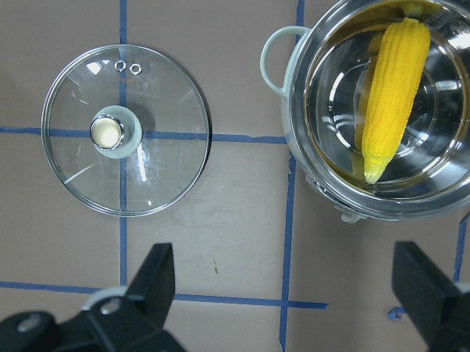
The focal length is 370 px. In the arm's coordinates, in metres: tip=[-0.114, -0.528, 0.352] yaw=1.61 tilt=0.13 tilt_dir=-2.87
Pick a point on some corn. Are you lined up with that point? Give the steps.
Corn: pixel (404, 45)
Where the gripper would land: (278, 170)
Error right in the image ≈ 0.139 m
Error up in the image ≈ 0.145 m
Image right, in the arm's axes = (cos(yaw), sin(yaw)) = (cos(1.61), sin(1.61)) = (-0.039, 0.999)
Image up, in the arm's axes = (-sin(yaw), cos(yaw)) = (-0.999, -0.039)
Move = error right × image right + error up × image up = 0.139 × (-0.039, 0.999) + 0.145 × (-0.999, -0.039) = (-0.150, 0.133) m
Target = tip + move = (-0.114, -0.528) + (-0.150, 0.133) = (-0.264, -0.395) m
Length of the move = √((-0.150)² + 0.133²) = 0.200 m
Lined up (within 0.02 m)? 0.200 ≥ 0.02, so no
